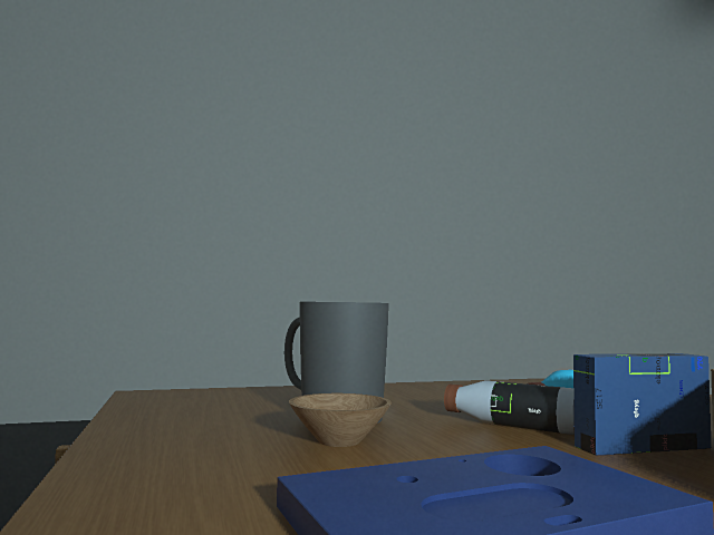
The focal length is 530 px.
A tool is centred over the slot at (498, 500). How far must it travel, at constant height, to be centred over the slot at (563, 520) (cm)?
4cm
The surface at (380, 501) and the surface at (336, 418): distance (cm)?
16cm
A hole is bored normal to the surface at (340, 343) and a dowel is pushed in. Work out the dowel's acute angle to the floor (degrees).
2 deg
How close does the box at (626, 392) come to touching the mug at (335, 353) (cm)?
19cm
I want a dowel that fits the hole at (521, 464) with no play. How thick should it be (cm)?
5cm
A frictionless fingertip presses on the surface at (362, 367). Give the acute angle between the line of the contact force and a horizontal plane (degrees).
3 deg
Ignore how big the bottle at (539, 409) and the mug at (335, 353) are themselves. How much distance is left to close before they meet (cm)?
7cm
